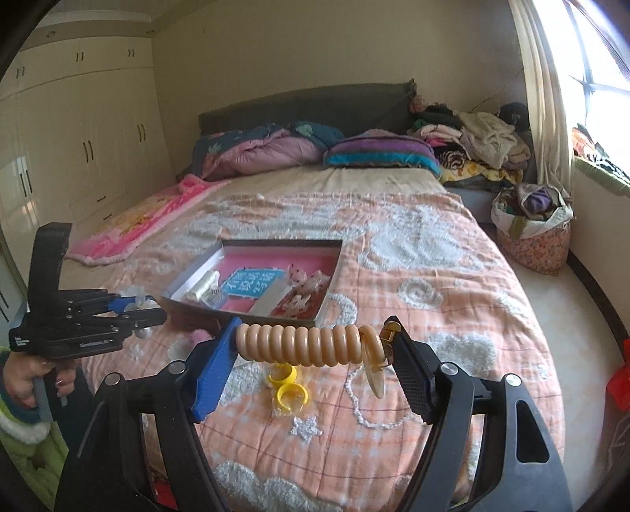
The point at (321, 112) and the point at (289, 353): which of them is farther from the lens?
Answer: The point at (321, 112).
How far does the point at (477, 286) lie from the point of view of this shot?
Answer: 34.5 cm.
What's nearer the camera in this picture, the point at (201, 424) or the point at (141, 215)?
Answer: The point at (201, 424).
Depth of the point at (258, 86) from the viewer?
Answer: 196.4 cm.
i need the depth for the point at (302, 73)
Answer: 184.1 cm.
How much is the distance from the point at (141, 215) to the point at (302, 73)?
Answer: 191.9 cm.
